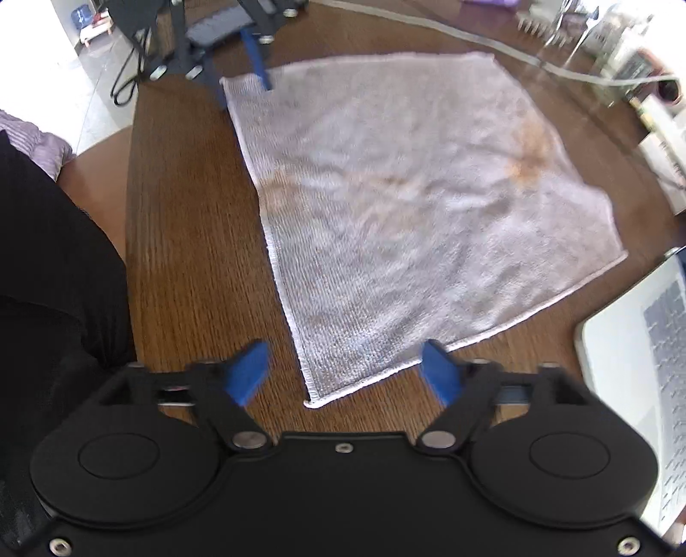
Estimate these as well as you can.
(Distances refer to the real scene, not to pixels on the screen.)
how far away is the spot at pixel column 395, row 184 from the spot at pixel column 138, row 227
19.1 cm
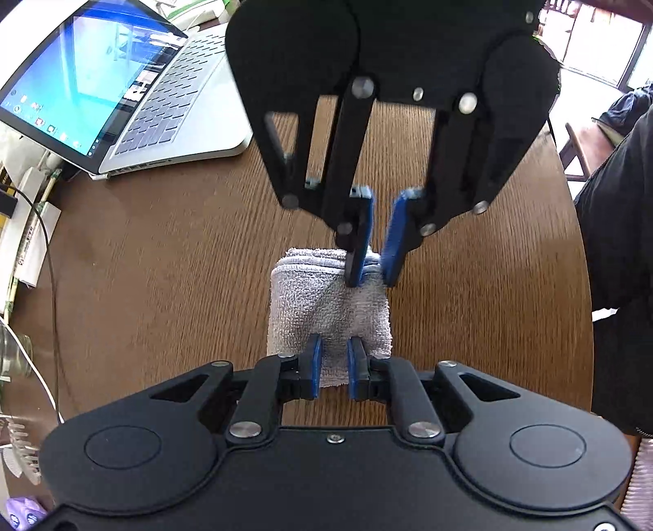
how far away is the spot at pixel column 420, row 138 from the spot at pixel column 460, row 163
17.1 cm
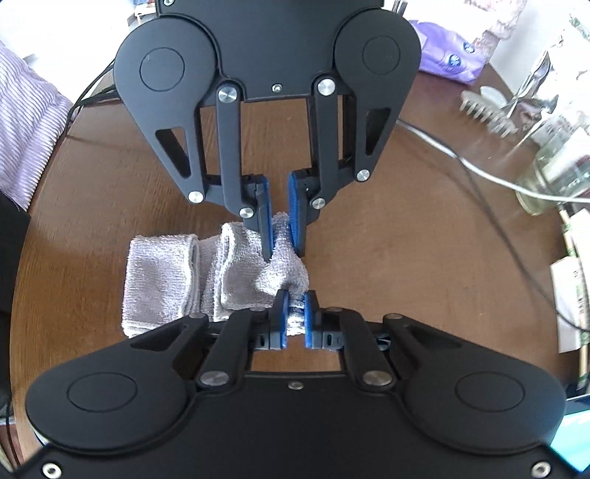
how far away is the spot at pixel column 249, row 196 from the spot at pixel column 415, row 272
14.0 cm
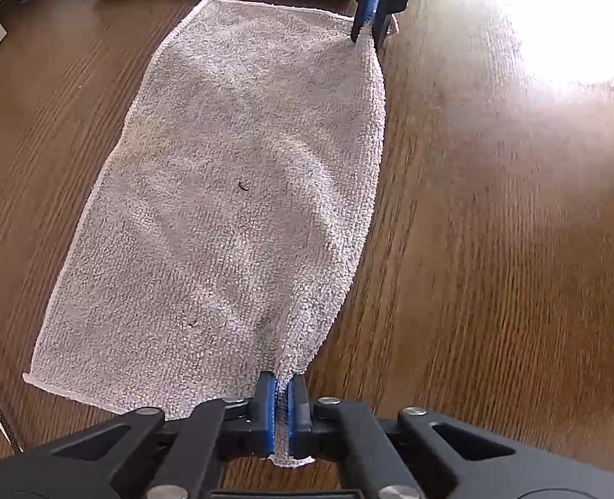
how far away is the spot at pixel column 332, row 388 from the spot at pixel column 433, row 314
5.8 cm
